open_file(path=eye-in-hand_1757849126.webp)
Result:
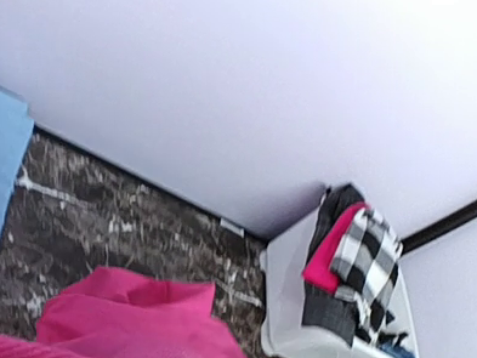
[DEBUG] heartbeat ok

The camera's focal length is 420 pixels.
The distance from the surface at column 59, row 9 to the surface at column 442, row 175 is seven hundred thirty-four millimetres.
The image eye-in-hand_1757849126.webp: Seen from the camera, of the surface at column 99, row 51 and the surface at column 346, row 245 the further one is the surface at column 346, row 245.
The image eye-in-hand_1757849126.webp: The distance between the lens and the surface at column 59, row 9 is four hundred thirty-four millimetres.
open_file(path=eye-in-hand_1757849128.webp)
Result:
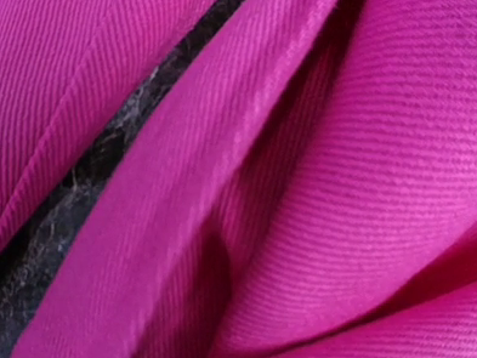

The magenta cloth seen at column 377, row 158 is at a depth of seventy-one millimetres.
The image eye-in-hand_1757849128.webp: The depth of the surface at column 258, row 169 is ninety-three millimetres.
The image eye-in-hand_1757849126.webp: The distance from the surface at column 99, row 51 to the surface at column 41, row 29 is eighty millimetres.
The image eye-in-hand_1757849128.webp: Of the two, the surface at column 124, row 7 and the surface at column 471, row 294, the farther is the surface at column 124, row 7.
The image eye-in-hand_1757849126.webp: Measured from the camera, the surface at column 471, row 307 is seven hundred eighty-nine millimetres away.
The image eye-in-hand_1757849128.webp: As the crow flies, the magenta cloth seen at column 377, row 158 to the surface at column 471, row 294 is thirty-eight millimetres.
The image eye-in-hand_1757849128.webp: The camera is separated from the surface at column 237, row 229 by ninety-two millimetres.
